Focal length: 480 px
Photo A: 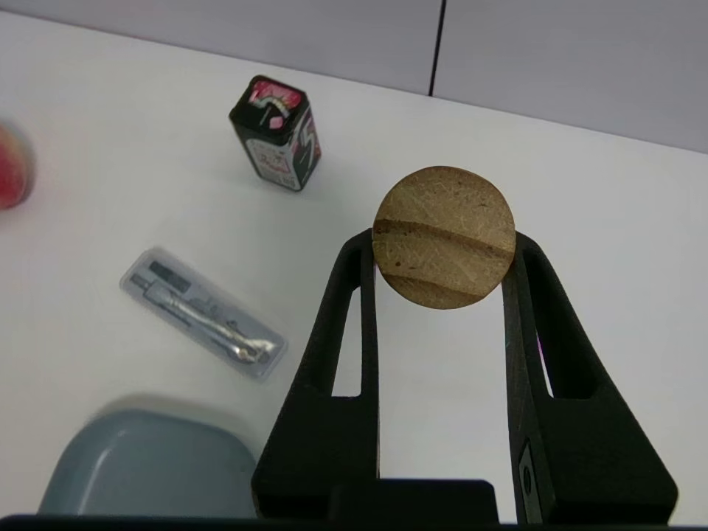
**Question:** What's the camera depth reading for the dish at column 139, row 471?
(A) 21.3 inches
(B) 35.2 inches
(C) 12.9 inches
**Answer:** C

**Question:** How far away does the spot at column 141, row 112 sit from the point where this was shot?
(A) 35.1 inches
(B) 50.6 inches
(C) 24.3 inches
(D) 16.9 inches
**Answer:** D

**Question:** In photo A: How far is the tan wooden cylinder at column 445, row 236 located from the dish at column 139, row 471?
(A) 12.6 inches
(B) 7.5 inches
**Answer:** A

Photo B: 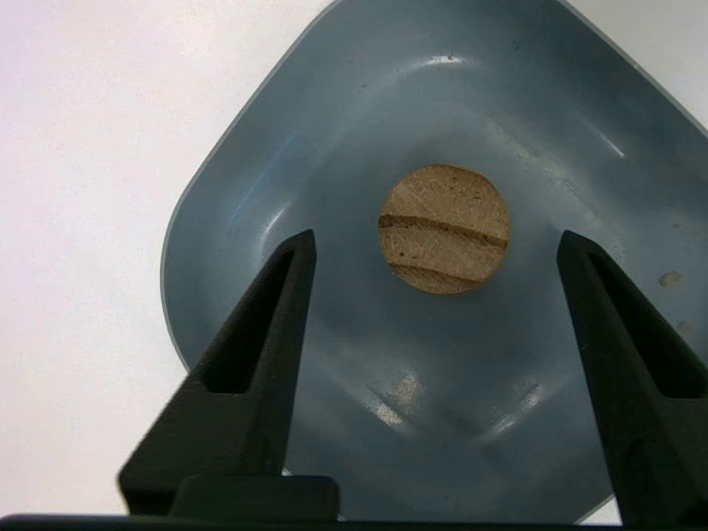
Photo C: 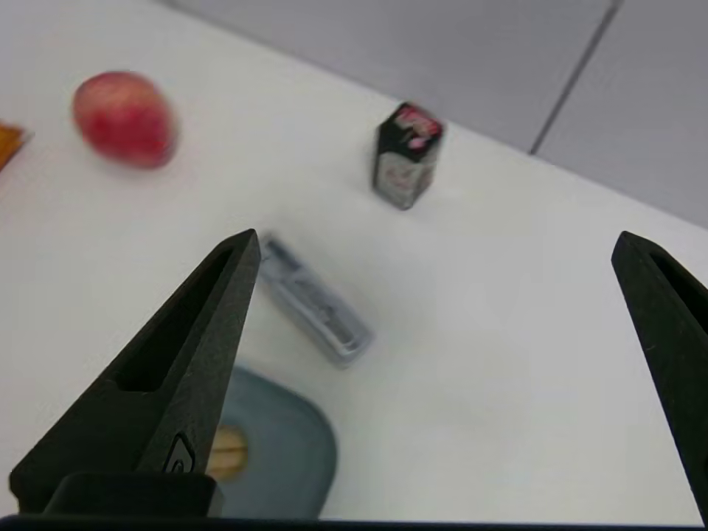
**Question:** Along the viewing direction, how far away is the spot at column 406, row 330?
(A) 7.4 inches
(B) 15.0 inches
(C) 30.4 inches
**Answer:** B

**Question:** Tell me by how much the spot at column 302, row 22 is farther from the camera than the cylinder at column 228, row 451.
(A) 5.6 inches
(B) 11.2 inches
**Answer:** A

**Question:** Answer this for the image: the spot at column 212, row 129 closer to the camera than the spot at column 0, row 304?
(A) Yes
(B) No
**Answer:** B

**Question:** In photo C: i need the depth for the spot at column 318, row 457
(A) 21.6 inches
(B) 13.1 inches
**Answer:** B

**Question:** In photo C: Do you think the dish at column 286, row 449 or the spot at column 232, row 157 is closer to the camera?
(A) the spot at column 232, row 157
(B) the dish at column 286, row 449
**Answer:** B

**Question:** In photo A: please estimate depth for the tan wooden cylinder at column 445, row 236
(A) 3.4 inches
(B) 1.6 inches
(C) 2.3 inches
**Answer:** A

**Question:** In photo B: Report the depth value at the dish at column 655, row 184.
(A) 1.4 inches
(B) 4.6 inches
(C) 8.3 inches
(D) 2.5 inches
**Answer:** B

